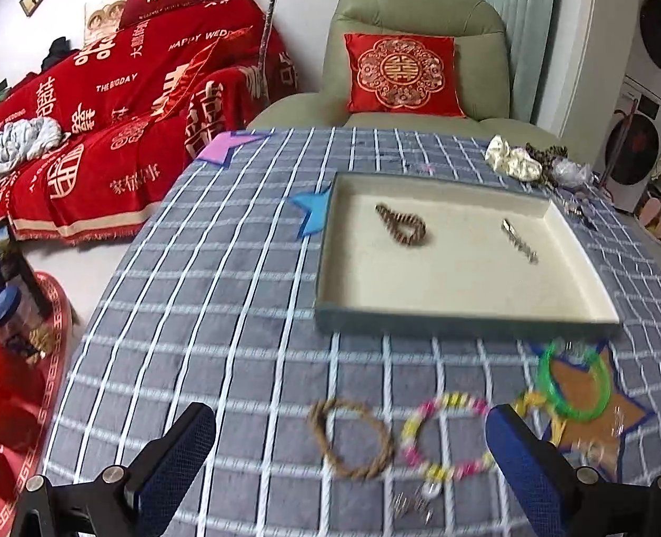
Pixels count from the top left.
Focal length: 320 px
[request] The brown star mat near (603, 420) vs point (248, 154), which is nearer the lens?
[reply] The brown star mat near (603, 420) is nearer the lens.
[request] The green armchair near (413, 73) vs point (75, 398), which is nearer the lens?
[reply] Point (75, 398) is nearer the lens.
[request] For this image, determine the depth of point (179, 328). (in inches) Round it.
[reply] I'd say 10 in.
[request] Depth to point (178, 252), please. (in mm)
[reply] 329 mm.
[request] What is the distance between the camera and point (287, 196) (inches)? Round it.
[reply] Somewhere near 16 in.
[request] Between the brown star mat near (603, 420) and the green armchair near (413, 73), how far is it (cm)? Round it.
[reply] It comes to 114 cm.
